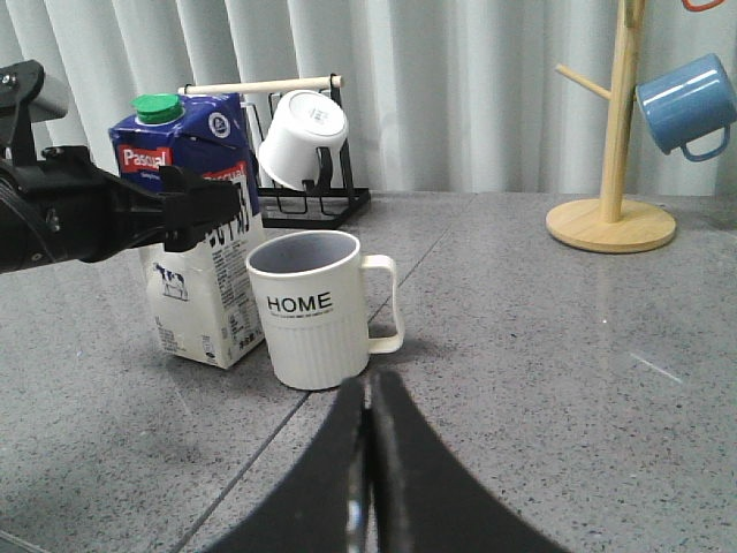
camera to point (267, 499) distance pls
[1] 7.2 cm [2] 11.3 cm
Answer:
[1]
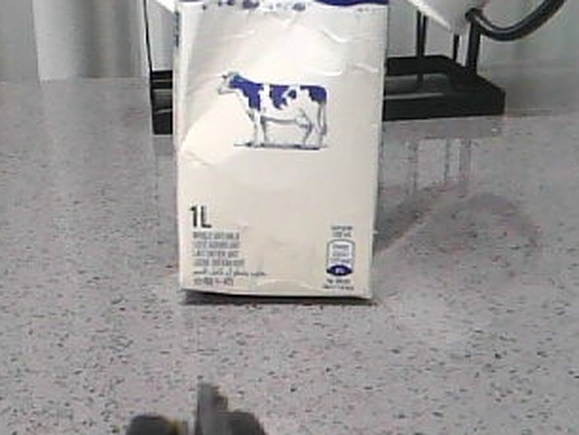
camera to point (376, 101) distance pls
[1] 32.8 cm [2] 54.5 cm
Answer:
[1]
